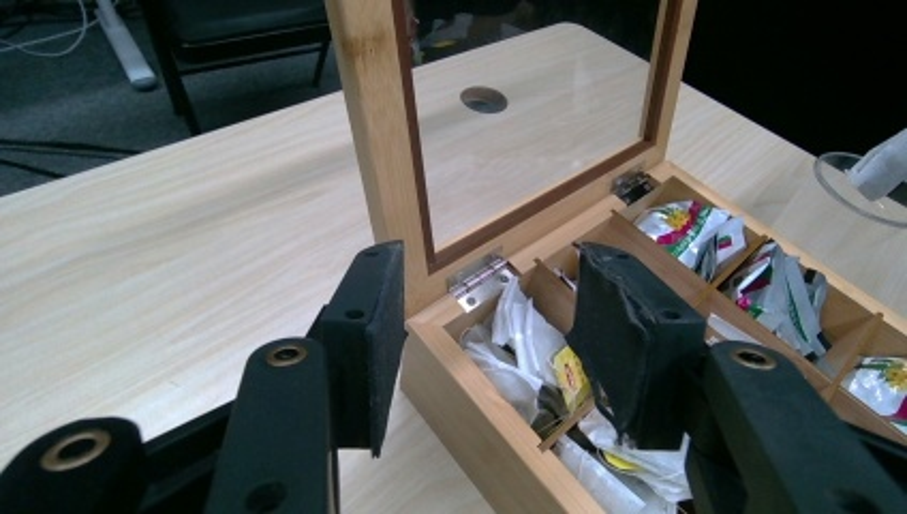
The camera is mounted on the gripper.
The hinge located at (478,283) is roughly 1.8 centimetres across.
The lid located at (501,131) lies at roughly 22.3 centimetres from the camera.
